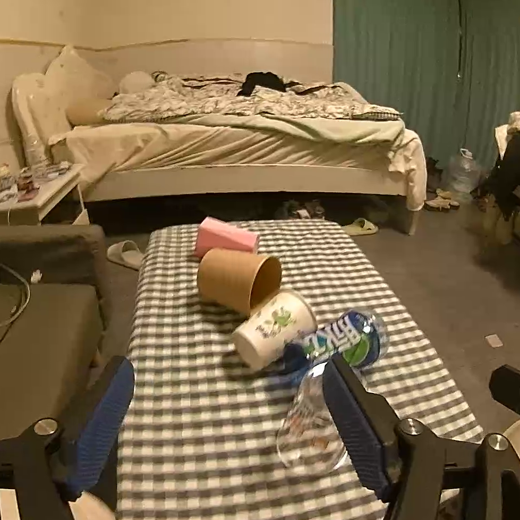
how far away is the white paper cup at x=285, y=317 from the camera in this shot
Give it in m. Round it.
Approximately 0.35 meters.
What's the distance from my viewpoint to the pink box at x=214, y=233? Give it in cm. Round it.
Approximately 52 centimeters.
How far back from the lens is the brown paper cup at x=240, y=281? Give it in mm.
Approximately 395 millimeters.
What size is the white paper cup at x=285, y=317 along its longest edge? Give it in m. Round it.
Approximately 0.10 meters.
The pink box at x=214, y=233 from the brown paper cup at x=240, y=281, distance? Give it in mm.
Approximately 154 millimeters.
